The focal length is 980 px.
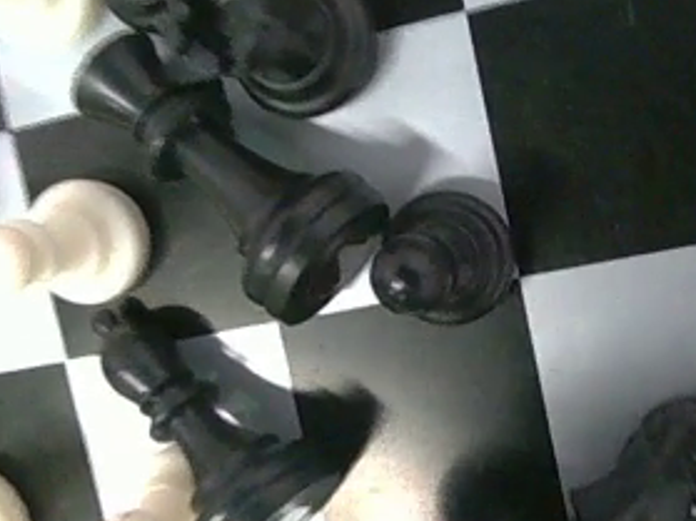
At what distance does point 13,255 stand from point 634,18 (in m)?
0.073

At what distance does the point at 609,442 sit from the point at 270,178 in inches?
1.98

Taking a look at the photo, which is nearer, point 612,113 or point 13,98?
point 612,113

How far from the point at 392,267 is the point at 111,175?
0.050m

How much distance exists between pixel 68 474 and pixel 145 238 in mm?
36

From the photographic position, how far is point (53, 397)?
0.137 metres

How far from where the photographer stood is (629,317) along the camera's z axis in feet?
0.364

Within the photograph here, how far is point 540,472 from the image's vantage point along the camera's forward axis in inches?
4.59

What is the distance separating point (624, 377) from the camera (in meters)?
0.112

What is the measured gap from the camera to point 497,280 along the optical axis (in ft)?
0.363

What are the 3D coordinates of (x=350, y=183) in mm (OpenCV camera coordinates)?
(0, -8, 107)

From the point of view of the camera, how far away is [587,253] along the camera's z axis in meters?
0.112

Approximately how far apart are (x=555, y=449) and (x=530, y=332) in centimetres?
1.5

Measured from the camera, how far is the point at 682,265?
0.108 meters

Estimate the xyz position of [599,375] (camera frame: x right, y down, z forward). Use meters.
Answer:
(0.030, 0.014, 0.113)

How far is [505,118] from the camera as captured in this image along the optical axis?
4.45 inches

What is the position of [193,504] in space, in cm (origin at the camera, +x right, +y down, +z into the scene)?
(-1.8, 2.9, 11.8)

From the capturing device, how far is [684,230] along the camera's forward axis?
108mm
